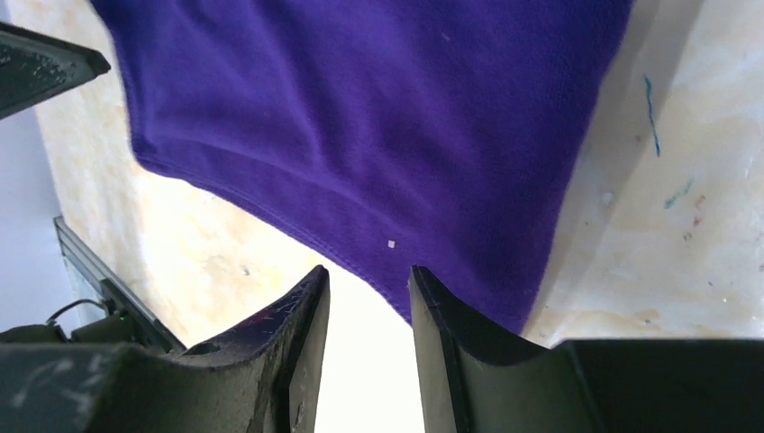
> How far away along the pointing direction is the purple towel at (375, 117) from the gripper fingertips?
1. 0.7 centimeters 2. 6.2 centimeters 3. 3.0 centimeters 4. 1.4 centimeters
2
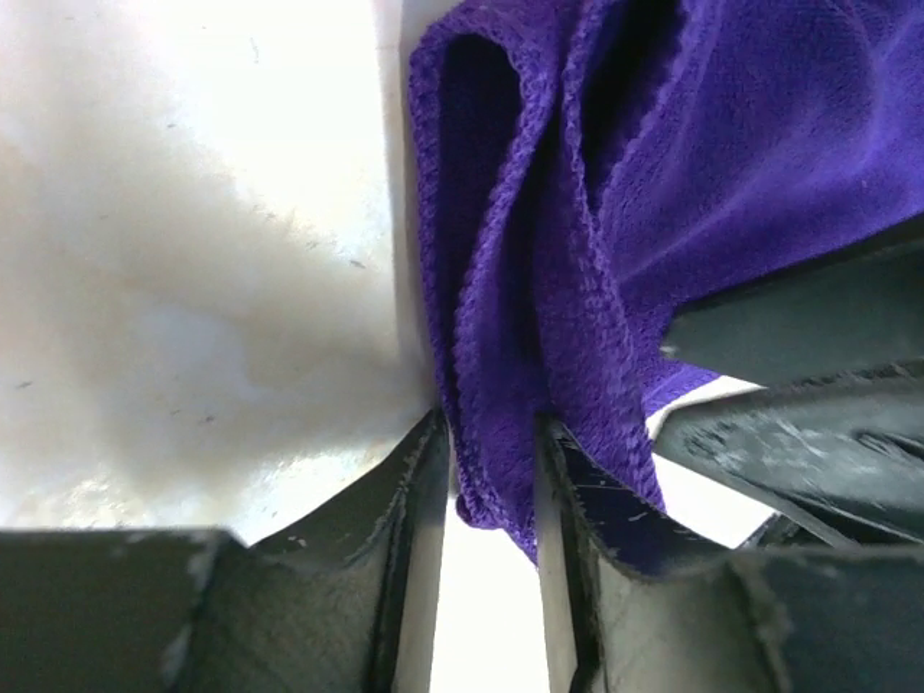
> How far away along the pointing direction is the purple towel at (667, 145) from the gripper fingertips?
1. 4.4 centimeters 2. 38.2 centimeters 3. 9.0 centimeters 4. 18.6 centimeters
1
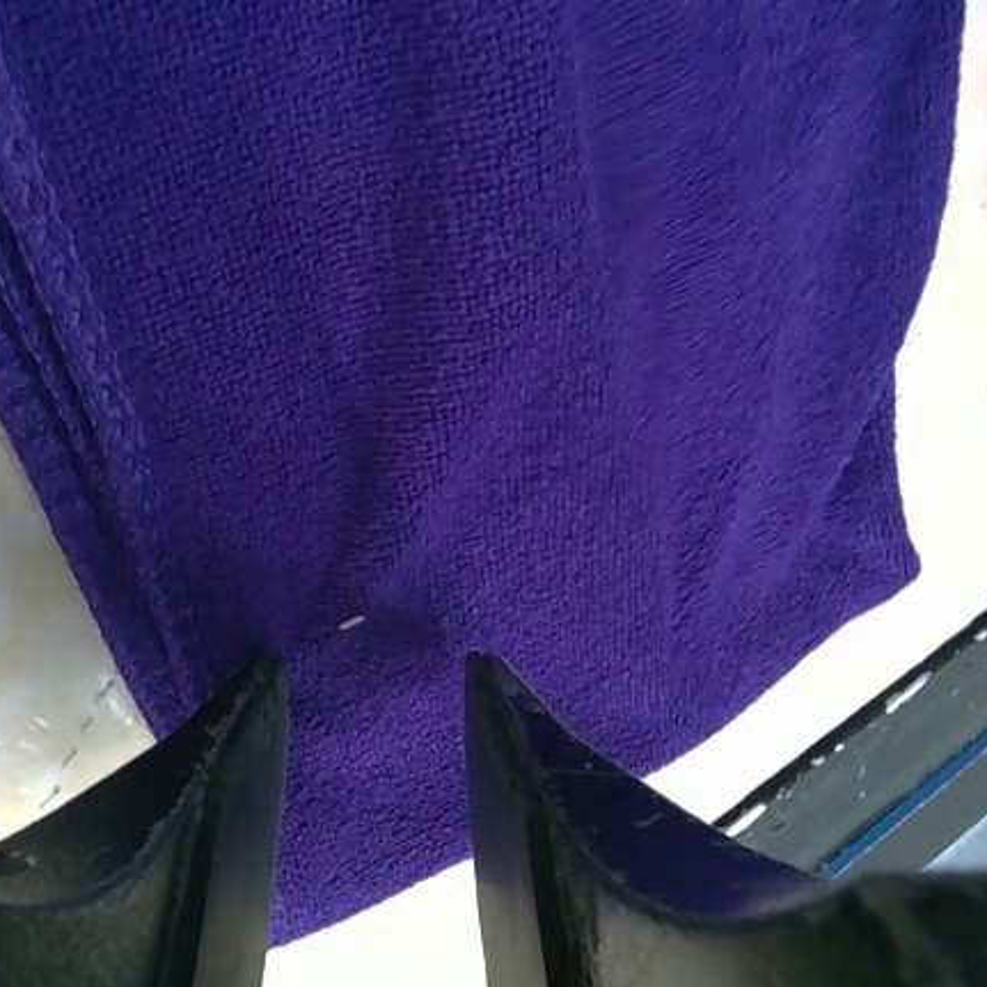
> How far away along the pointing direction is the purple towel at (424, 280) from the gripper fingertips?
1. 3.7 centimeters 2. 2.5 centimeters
2
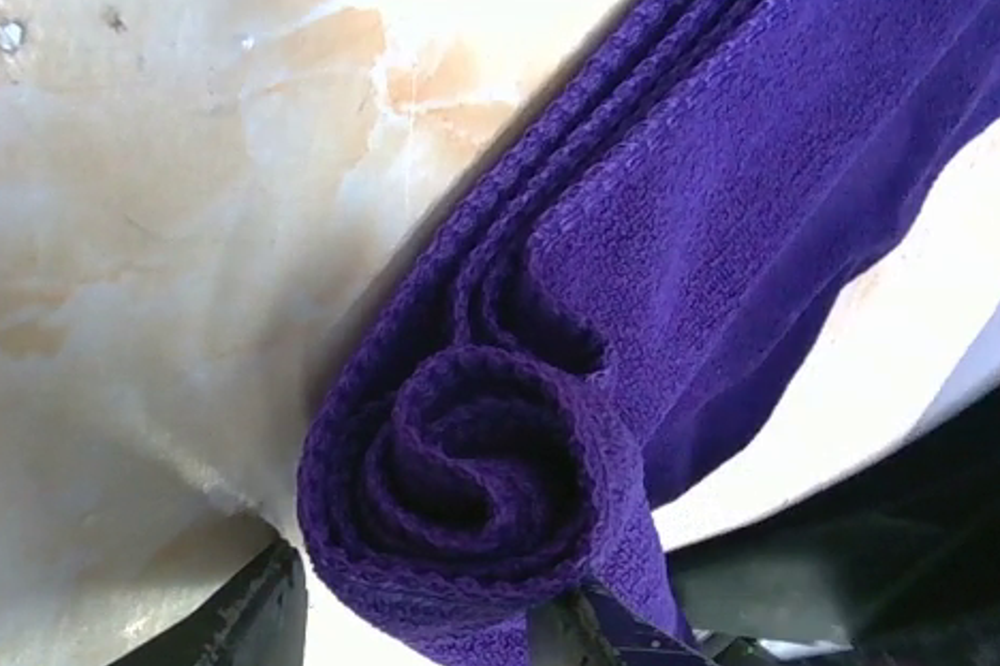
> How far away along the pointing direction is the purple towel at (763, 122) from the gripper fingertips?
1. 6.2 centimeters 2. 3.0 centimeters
1
